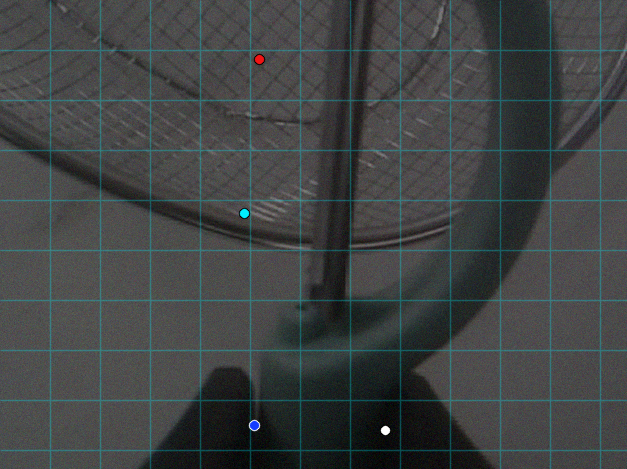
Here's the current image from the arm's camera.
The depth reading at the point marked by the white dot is 11.0 centimetres.
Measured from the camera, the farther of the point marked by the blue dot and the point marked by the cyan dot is the point marked by the cyan dot.
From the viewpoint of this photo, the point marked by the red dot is 27.7 centimetres away.
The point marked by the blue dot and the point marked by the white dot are 1.8 centimetres apart.
